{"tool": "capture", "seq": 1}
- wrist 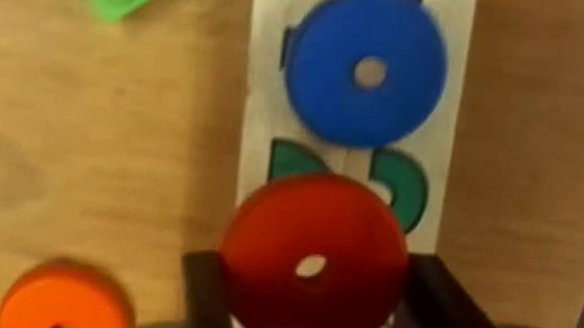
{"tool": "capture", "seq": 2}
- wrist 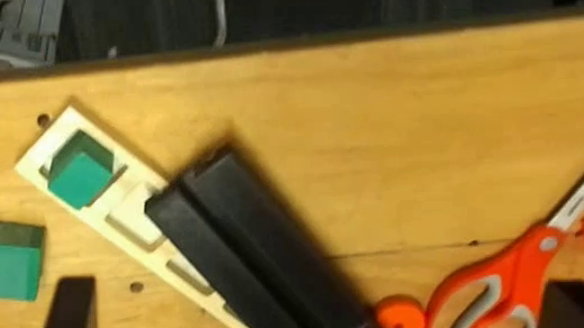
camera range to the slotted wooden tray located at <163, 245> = 51.6 cm
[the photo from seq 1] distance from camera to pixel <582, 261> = 24.7 cm
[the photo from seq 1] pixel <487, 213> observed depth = 23.9 cm
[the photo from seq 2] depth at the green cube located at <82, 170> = 45.9 cm
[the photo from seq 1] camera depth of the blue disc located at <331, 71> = 20.1 cm
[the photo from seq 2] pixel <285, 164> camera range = 51.2 cm
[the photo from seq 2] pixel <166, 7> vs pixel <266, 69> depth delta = 92.5 cm
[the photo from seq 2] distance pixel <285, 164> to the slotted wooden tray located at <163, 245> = 9.3 cm
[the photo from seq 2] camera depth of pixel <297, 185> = 52.0 cm
